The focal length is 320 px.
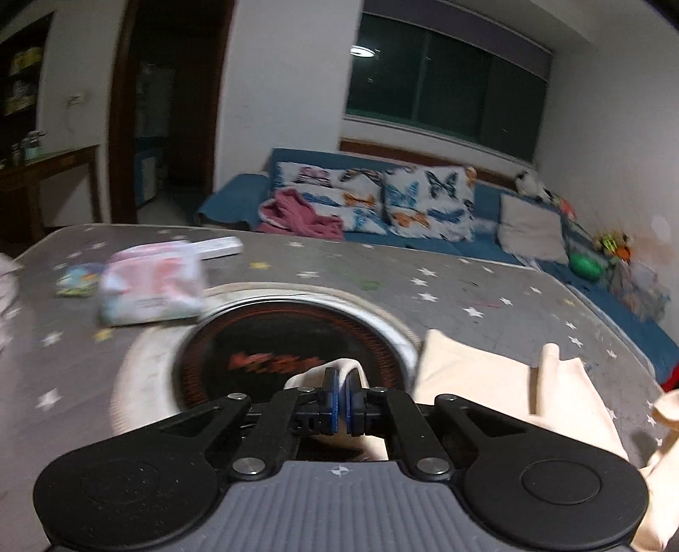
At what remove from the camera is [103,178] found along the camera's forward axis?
1684mm

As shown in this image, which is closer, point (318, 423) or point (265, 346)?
point (318, 423)

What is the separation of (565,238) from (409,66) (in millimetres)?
1948

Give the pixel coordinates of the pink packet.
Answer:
(152, 288)

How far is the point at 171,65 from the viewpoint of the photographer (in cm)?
247.5

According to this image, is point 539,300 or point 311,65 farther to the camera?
point 311,65

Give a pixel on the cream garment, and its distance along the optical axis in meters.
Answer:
(509,390), 0.293 meters

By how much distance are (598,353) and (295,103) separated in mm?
1961

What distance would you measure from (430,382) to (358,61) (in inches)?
107.58

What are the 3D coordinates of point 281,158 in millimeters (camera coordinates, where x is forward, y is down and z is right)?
(1723, -829, -357)

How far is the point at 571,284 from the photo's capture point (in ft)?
5.07

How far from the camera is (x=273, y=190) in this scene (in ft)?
5.46

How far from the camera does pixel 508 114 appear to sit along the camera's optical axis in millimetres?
2378

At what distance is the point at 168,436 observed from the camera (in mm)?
65

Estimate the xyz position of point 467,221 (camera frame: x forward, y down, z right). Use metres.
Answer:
(1.877, -0.491, 0.810)

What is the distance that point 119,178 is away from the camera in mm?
1774

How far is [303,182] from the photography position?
5.515ft

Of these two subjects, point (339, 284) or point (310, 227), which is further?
point (310, 227)

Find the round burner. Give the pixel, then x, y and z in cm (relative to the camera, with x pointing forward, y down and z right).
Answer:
[296, 344], at (33.3, 4.9, -4.8)

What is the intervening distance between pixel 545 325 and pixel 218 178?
6.546 ft
